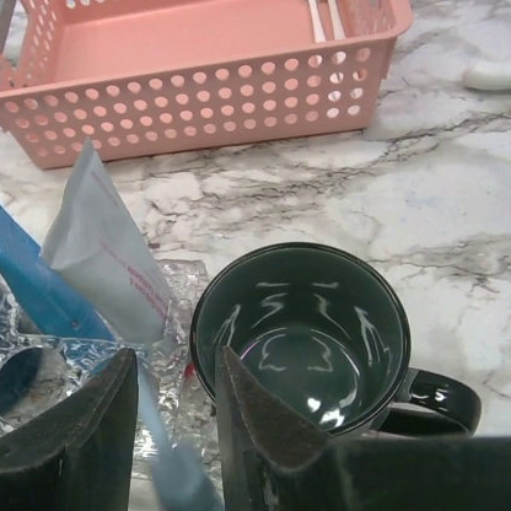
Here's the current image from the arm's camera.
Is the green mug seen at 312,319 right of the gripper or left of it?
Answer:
Right.
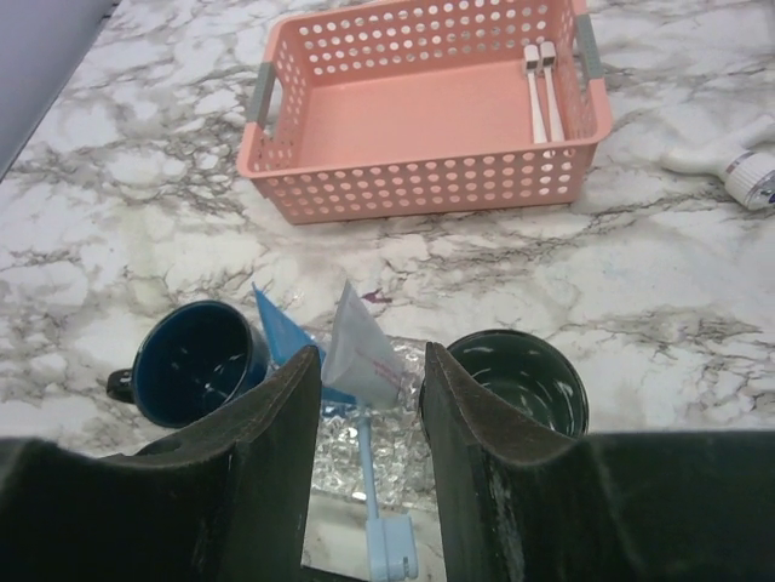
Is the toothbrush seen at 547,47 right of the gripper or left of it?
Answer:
Right.
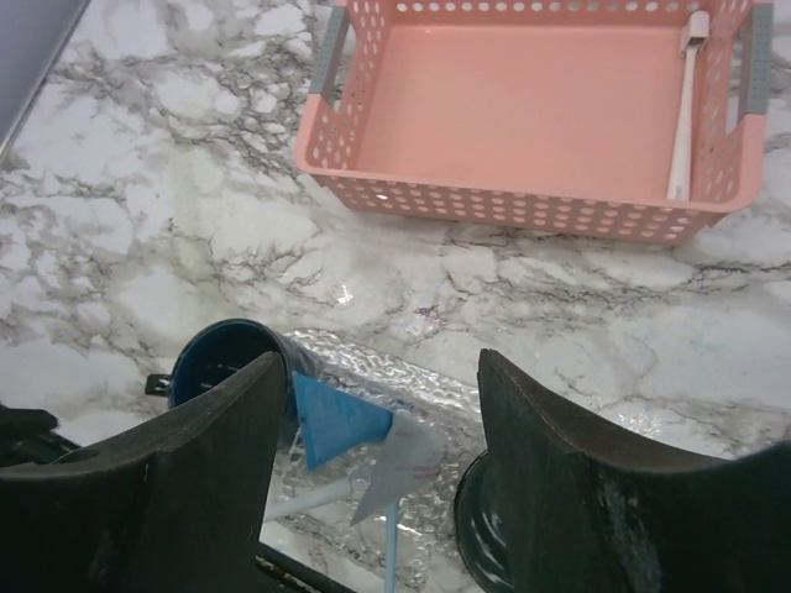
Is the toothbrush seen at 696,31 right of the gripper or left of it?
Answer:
Right.
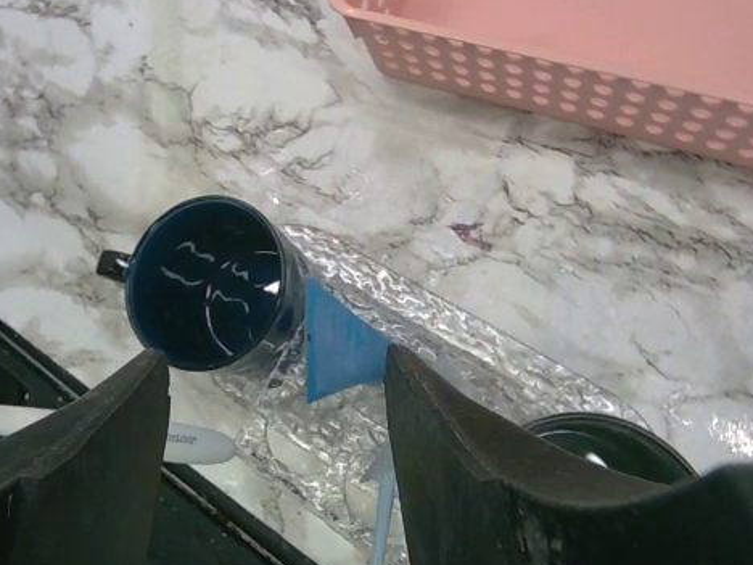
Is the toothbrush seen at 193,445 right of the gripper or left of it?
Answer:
Left.
